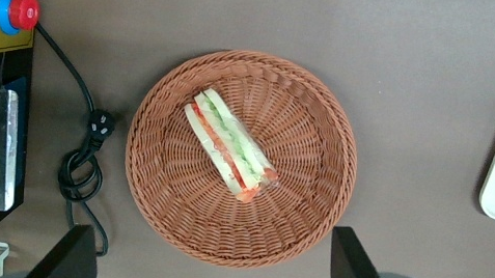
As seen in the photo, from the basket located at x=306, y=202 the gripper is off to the left.
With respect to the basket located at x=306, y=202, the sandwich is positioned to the left in the frame.
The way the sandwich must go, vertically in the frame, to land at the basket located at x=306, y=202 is down.
